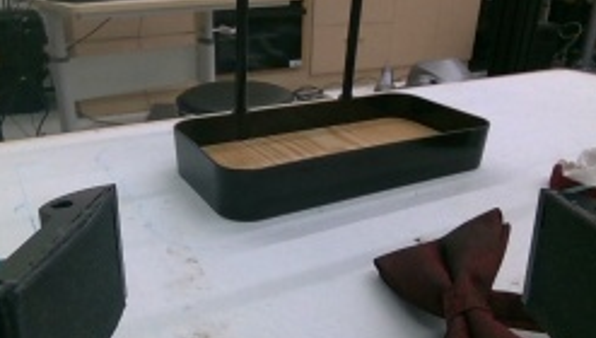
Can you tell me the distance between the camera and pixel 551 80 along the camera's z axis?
0.639m

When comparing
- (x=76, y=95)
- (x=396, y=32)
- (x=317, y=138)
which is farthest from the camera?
(x=396, y=32)

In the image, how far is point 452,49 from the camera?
11.243 ft

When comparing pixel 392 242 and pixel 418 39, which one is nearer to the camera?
pixel 392 242

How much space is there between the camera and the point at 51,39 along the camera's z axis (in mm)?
1676

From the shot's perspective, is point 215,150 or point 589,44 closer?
point 215,150

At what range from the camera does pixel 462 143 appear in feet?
1.141

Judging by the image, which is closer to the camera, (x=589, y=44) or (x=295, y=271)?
(x=295, y=271)

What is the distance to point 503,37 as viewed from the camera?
1759mm

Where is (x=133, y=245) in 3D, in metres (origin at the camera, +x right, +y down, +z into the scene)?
(-0.082, 0.038, 0.258)

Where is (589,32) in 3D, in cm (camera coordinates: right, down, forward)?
(179.5, -83.8, 333.8)

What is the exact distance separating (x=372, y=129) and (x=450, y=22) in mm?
3187

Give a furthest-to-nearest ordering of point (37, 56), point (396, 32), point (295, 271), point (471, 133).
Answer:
point (396, 32) > point (37, 56) > point (471, 133) > point (295, 271)

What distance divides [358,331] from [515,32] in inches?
68.33

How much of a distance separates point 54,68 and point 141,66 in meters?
0.327

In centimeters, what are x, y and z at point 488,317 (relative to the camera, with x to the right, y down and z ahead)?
(6.1, 4.8, 16.9)

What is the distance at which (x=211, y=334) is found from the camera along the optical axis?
0.199m

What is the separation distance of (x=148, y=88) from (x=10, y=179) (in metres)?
1.749

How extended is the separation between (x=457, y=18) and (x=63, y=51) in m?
2.488

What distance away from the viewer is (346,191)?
0.310 metres

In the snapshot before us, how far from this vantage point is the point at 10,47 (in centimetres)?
242.8

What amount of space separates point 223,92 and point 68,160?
3.553ft

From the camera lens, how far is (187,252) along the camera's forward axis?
0.253 metres
